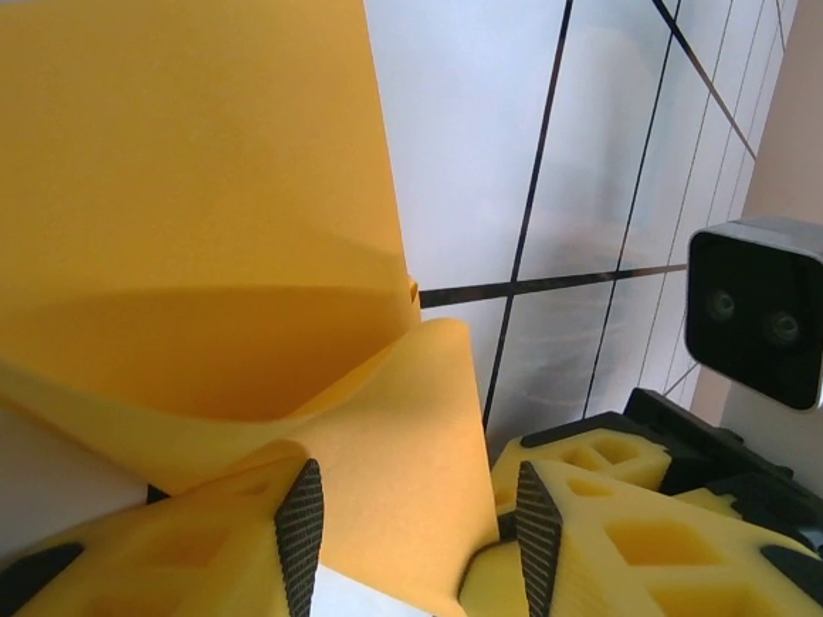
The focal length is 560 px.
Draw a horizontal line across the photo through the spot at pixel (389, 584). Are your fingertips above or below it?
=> The fingertips appear above the spot at pixel (389, 584) in the photo.
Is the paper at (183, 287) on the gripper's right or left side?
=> Relative to the gripper, the paper at (183, 287) is on the left.
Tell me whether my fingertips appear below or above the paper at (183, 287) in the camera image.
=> The fingertips appear below the paper at (183, 287) in the camera image.
